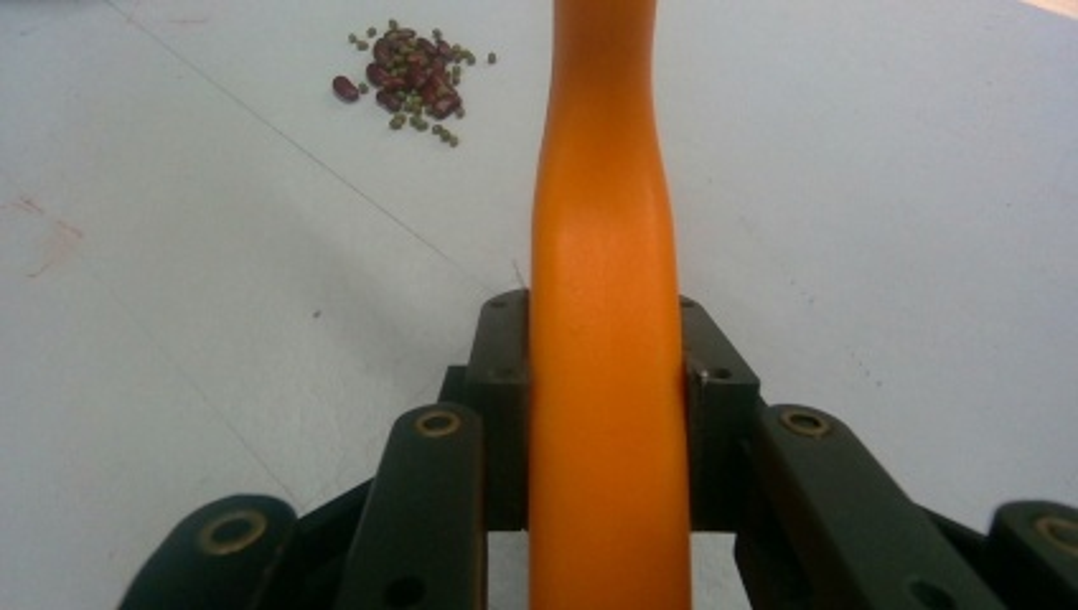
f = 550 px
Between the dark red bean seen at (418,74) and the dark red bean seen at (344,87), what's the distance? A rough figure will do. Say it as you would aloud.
Three centimetres

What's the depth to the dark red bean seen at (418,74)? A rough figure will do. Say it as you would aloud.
Twenty-six centimetres

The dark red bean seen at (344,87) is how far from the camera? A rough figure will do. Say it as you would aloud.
Twenty-six centimetres

